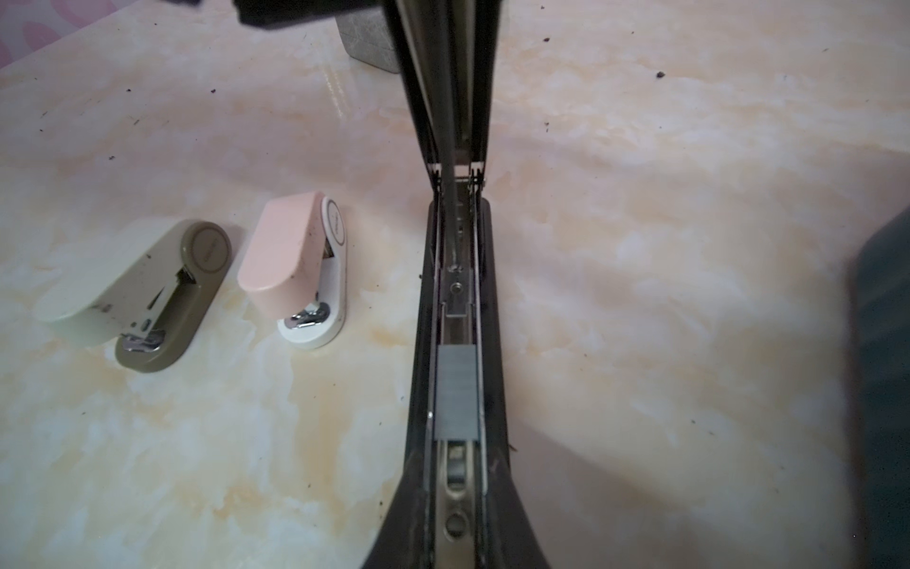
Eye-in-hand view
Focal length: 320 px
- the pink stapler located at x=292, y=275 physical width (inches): 1.7
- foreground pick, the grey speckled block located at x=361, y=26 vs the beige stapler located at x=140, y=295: beige stapler
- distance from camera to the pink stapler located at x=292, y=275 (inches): 4.4
